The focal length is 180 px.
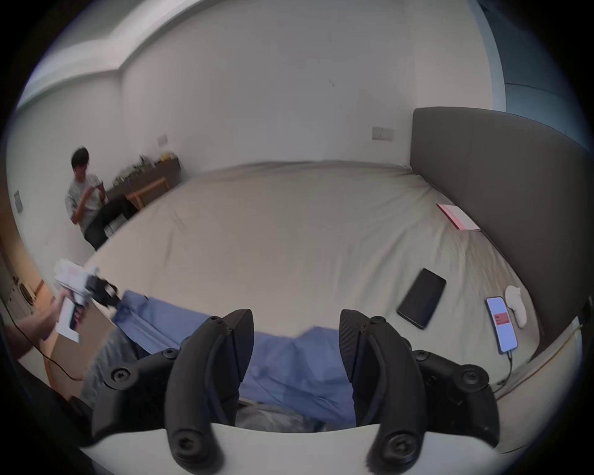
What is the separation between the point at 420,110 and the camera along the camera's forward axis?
2.627 feet

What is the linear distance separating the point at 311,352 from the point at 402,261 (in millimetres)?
330

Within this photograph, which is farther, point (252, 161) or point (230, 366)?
point (252, 161)

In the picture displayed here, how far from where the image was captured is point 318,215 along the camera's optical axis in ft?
2.092

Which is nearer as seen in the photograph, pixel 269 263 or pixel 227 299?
pixel 227 299

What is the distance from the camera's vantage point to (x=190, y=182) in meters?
1.321

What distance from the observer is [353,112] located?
1.060m

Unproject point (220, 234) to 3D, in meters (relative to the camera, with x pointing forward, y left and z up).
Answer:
(0.599, 0.279, 0.013)

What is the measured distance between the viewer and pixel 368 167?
3.701 ft

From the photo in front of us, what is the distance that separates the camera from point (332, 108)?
1.072 m

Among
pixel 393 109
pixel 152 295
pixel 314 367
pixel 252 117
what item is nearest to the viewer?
pixel 314 367

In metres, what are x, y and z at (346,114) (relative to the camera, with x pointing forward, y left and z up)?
(1.082, -0.372, 0.930)

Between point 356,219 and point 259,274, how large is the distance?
0.378 meters

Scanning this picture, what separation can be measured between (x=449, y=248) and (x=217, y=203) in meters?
1.006

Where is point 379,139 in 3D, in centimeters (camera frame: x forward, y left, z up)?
(113.7, -64.1, 77.2)

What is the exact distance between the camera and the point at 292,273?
42.5cm

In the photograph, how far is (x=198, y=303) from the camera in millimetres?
365

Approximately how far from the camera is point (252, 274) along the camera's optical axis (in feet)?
1.420

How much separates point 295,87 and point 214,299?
1448 millimetres

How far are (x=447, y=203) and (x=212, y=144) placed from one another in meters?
1.839

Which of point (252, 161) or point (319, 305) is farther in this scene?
point (252, 161)

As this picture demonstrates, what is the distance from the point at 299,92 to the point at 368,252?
128.9 cm

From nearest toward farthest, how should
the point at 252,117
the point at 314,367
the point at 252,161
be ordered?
the point at 314,367 → the point at 252,117 → the point at 252,161
